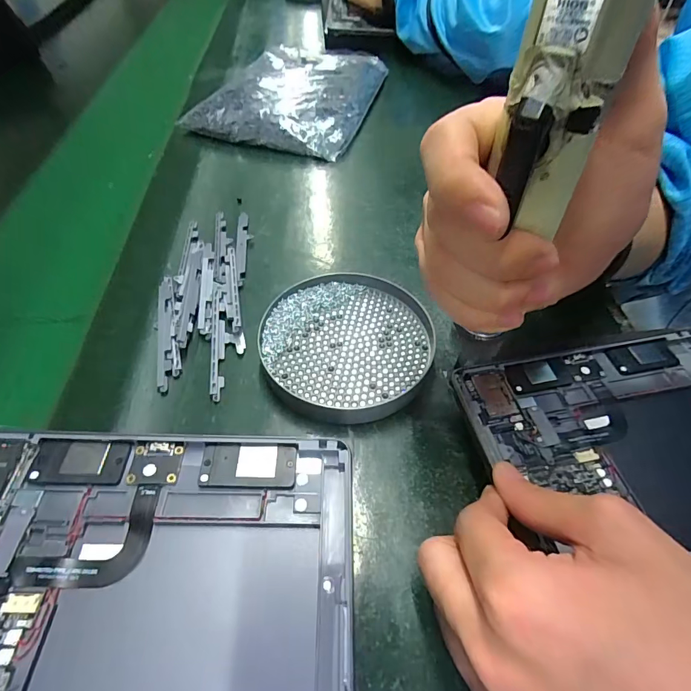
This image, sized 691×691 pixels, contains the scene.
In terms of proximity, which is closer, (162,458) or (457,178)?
(457,178)

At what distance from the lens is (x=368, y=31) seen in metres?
0.644

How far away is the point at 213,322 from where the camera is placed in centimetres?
29.7

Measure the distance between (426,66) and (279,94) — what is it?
0.945ft

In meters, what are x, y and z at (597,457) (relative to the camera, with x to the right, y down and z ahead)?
(0.130, 0.058, 0.216)

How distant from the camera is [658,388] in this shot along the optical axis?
24.6 centimetres

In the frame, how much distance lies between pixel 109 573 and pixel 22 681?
3.5 centimetres

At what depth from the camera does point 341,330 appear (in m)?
0.292

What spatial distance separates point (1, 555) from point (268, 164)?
1.342 feet

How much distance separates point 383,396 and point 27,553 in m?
0.182

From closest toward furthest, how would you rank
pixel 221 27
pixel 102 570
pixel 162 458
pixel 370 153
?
1. pixel 102 570
2. pixel 162 458
3. pixel 370 153
4. pixel 221 27

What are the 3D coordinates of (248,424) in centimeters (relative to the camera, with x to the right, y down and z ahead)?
(-5.8, 4.8, 25.3)

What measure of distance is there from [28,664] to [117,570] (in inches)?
1.32

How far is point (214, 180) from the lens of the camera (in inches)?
16.62

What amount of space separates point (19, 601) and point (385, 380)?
0.642 feet

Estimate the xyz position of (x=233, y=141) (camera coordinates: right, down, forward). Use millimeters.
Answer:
(-123, -225, 462)

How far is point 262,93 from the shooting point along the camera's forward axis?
0.462m

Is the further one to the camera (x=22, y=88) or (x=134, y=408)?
(x=22, y=88)

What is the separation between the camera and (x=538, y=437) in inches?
8.81

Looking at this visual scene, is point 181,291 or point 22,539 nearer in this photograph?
point 22,539

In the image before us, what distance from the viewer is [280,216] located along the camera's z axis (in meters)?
0.383

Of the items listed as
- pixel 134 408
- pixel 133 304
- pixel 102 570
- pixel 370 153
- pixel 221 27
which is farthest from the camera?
pixel 221 27

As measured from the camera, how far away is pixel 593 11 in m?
0.109
